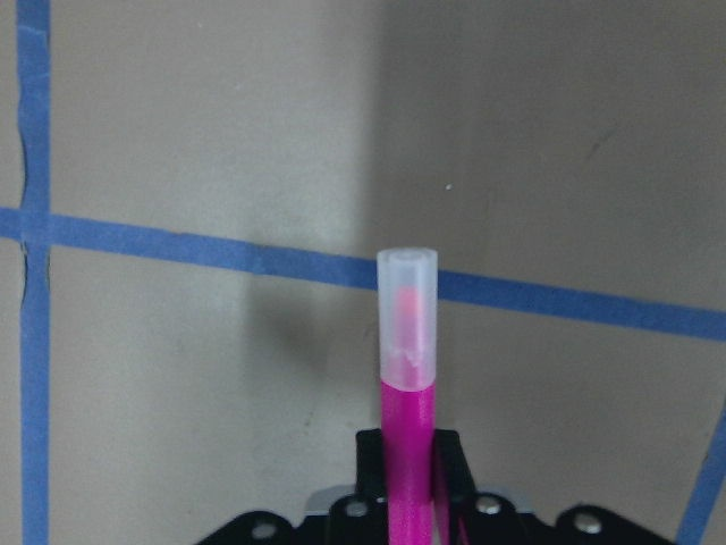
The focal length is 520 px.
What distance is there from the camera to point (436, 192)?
0.182 metres

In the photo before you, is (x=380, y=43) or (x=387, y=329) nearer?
(x=387, y=329)

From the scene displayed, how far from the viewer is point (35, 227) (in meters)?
0.188

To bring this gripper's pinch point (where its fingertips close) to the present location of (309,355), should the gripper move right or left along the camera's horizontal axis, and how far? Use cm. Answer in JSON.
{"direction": "left", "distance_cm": 3.4}

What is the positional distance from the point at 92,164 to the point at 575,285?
0.175m

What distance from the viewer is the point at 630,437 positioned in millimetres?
196

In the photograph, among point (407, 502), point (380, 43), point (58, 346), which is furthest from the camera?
point (58, 346)

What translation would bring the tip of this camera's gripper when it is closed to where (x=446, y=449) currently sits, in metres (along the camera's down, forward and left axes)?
(-0.010, -0.016, -0.010)

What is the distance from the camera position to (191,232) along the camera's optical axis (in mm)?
187

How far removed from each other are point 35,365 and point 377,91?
6.37 inches

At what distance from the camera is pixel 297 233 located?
0.611ft

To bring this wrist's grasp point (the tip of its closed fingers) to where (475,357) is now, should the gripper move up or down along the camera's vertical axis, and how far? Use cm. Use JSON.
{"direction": "up", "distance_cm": 2.7}

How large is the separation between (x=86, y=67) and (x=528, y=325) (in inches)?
6.93

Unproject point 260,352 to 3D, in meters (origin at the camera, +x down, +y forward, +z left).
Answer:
(0.030, 0.195, 0.040)

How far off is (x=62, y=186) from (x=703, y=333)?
0.233 meters

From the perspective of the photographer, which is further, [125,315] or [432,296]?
[125,315]

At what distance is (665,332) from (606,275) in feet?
0.100

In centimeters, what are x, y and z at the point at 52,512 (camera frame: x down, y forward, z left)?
(9.7, 20.9, 12.6)

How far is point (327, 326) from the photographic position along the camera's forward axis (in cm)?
19.2

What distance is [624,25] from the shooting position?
168mm

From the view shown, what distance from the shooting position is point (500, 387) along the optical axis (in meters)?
0.194

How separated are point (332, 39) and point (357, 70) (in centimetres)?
1.3

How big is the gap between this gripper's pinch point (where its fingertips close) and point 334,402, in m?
0.046

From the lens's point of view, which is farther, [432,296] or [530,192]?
[530,192]

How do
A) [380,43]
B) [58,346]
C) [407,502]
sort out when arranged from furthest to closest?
[58,346] > [380,43] > [407,502]

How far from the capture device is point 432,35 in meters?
0.171

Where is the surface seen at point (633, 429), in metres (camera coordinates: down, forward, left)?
(0.059, 0.195, -0.099)
